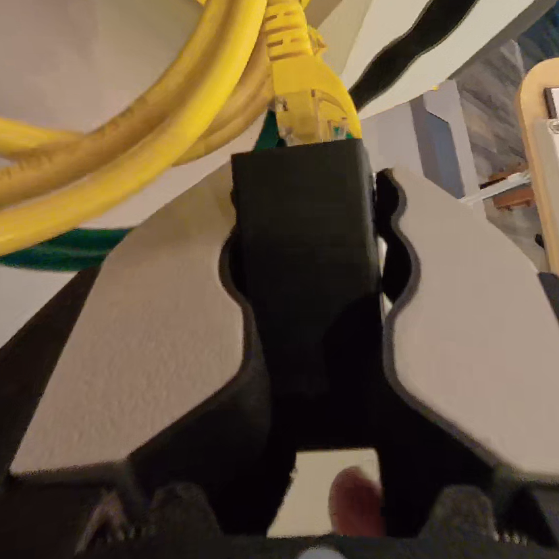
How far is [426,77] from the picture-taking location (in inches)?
6.45

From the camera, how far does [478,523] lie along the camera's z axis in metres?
0.060

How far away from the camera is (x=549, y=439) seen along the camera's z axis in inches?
2.62

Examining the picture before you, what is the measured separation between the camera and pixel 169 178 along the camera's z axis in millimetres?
342

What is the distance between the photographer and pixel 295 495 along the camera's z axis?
14.82 inches

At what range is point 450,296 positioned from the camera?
0.086 m

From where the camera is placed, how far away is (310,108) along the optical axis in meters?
0.100

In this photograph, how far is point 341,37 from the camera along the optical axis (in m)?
0.135
